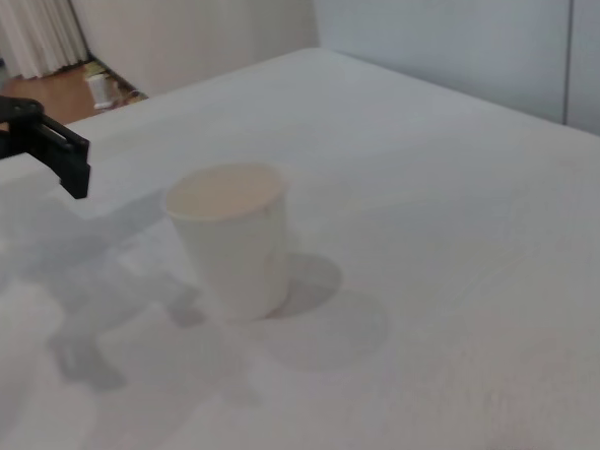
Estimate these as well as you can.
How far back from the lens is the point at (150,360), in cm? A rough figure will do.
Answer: About 37 centimetres.
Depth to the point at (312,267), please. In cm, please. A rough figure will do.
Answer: 43 centimetres or so.
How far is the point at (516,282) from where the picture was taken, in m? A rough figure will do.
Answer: 0.38 metres from the camera.
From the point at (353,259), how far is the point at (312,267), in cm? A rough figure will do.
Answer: It's about 3 centimetres.
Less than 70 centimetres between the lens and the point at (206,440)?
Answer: yes
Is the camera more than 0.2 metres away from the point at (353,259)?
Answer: yes
